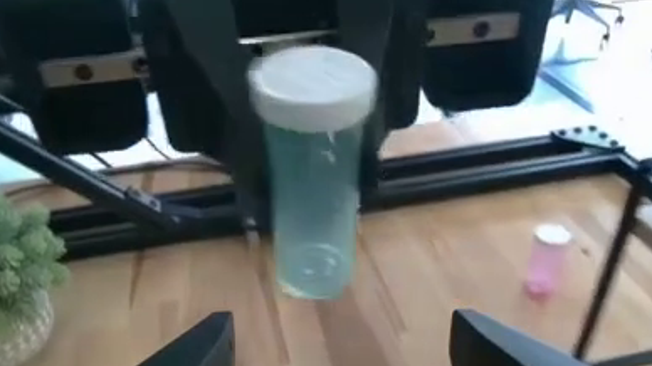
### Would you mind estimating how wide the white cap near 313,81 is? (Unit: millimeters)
26

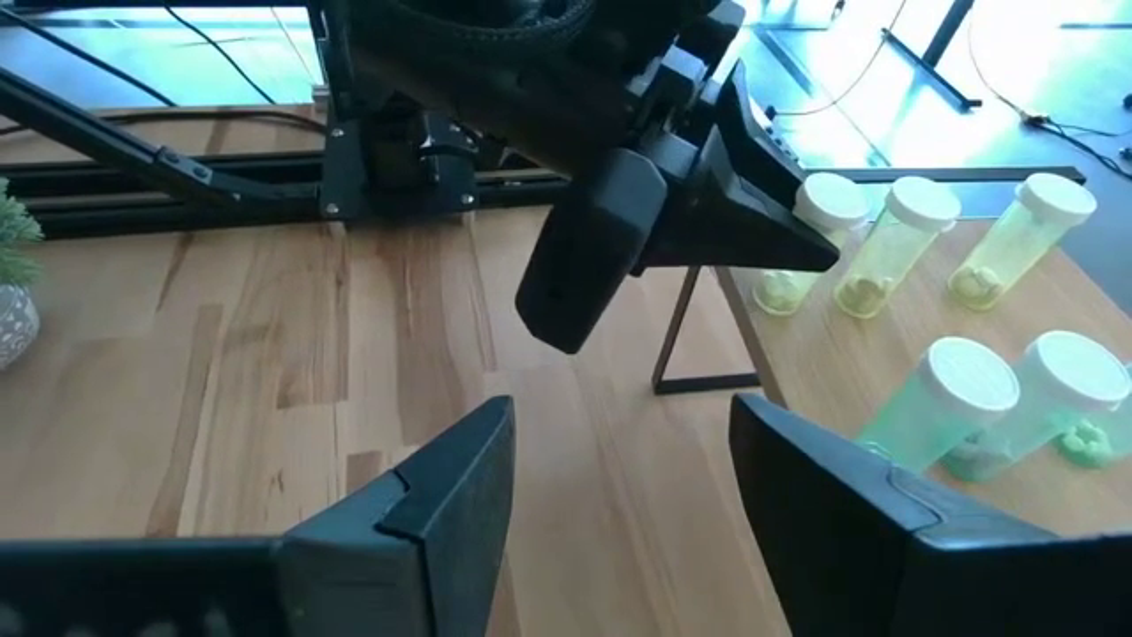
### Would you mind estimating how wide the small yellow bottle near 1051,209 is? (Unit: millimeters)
24

